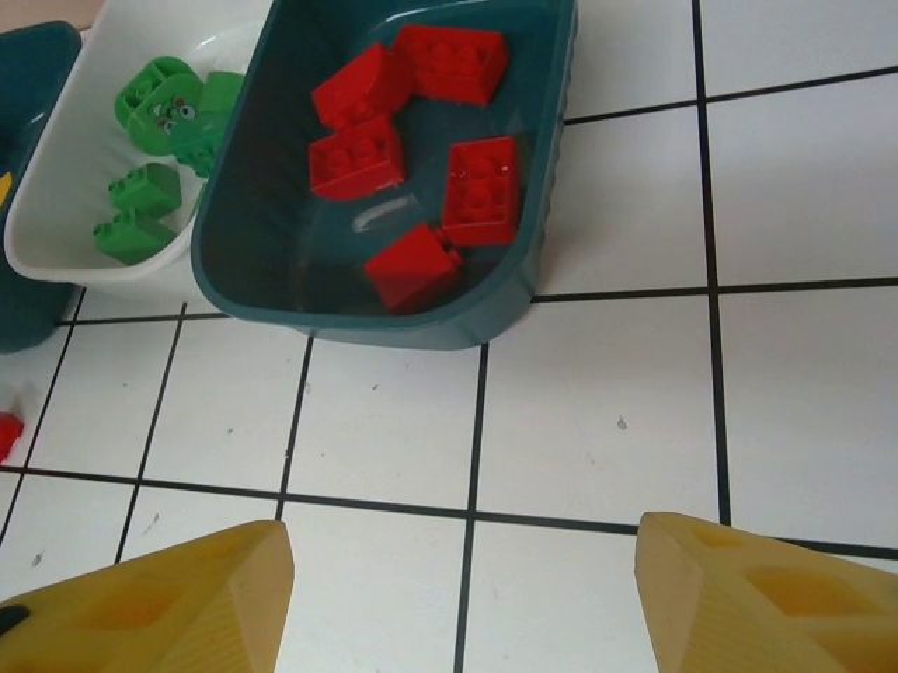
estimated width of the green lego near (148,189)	43 mm
